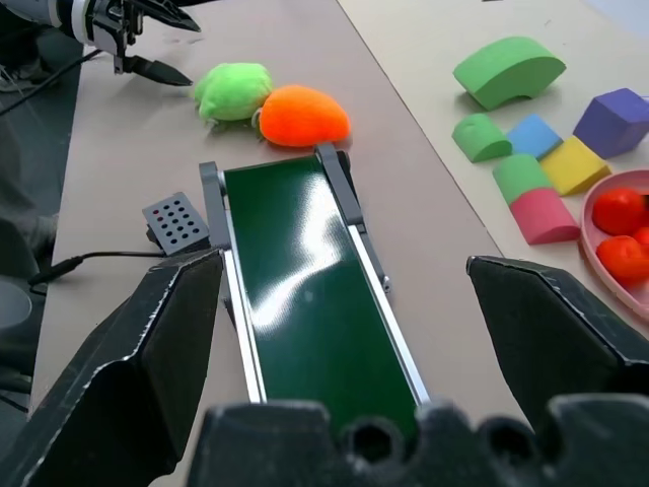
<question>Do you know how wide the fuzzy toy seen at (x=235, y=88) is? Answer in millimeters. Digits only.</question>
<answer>64</answer>
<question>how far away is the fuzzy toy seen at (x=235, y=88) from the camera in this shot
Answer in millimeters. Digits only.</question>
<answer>425</answer>
